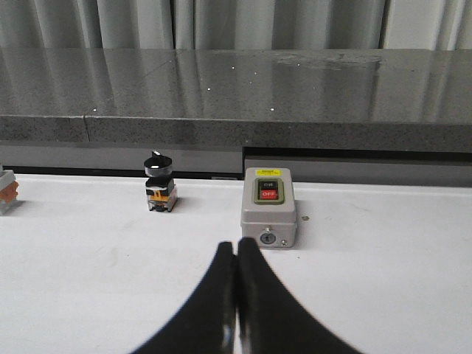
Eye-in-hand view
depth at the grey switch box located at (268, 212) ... 14.7 inches
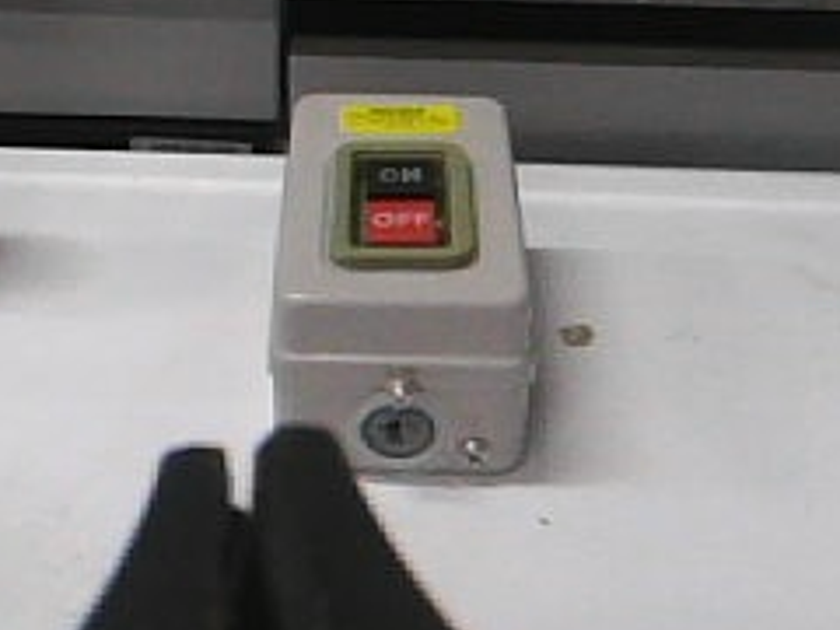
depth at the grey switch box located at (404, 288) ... 14.9 inches
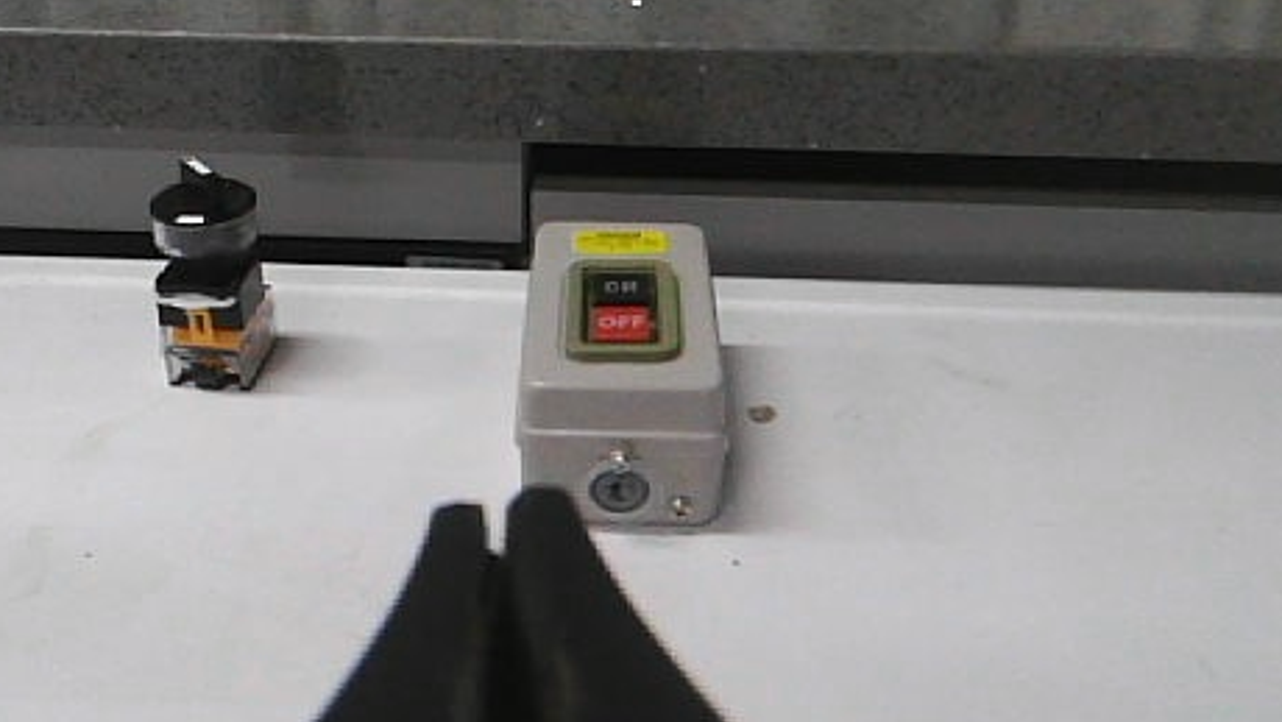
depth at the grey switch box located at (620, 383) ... 14.7 inches
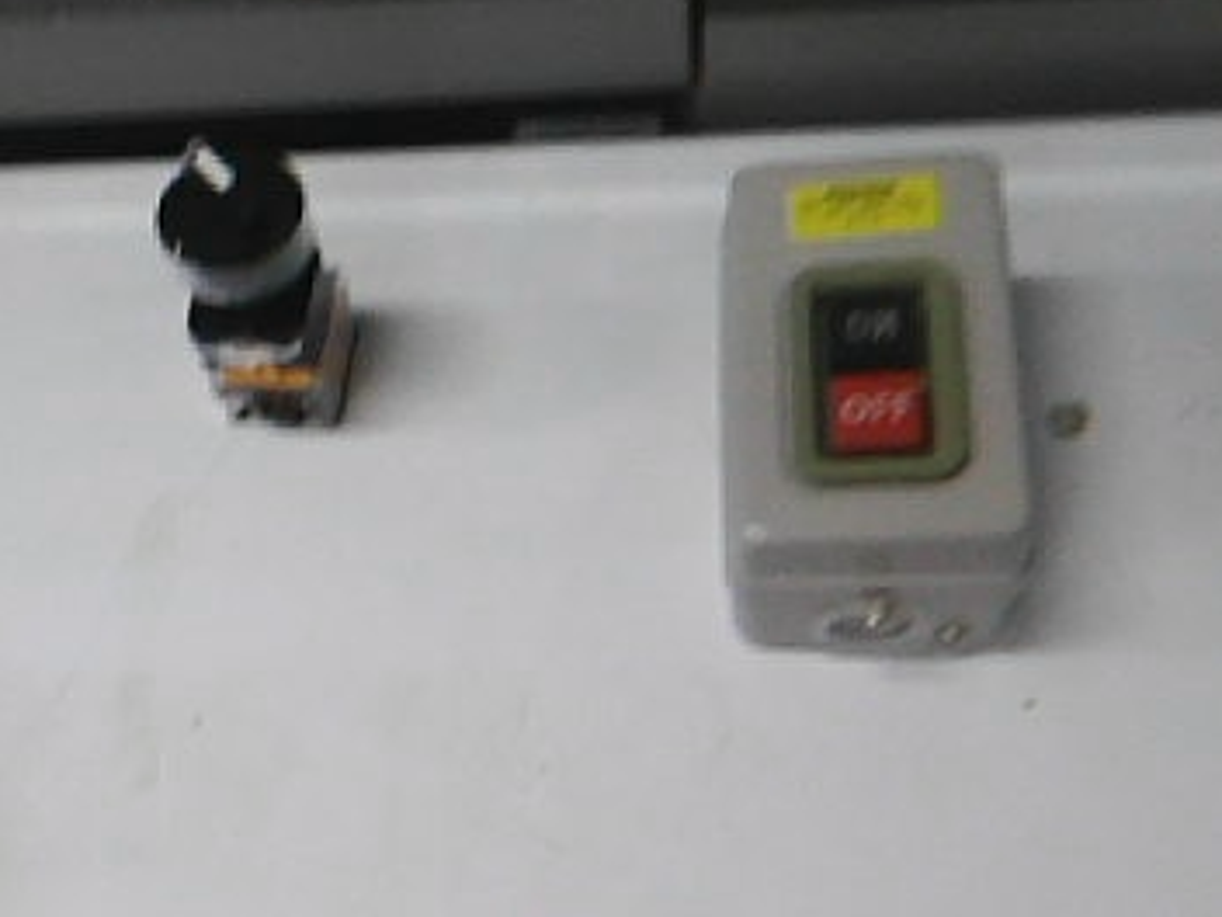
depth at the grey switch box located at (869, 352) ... 13.6 inches
